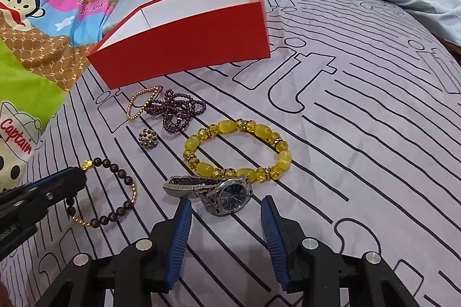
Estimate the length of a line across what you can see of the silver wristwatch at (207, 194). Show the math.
Physical span ≈ 2.3 cm
Endpoints: (207, 210), (208, 177)
Span in the image = √((208 − 207)² + (210 − 177)²) = 33 px
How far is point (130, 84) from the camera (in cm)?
26.8
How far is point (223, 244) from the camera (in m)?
0.13
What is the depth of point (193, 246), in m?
0.13
